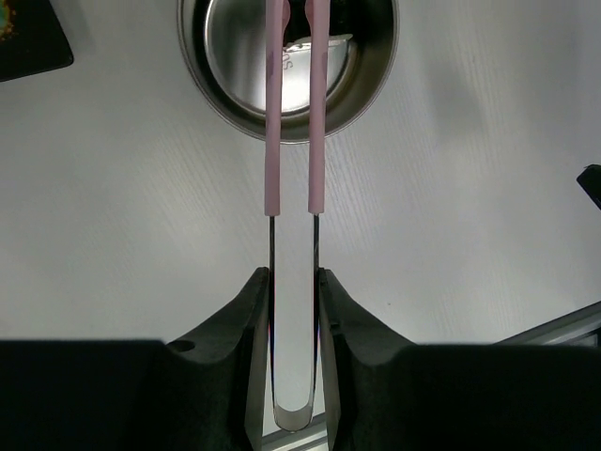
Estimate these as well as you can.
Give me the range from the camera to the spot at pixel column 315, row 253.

29.3cm

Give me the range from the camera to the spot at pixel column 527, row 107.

29.1cm

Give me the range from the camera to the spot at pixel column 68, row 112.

24.5cm

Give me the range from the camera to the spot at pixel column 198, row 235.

29.2cm

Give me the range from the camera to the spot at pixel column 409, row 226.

31.8cm

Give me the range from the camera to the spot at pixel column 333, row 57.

25.5cm

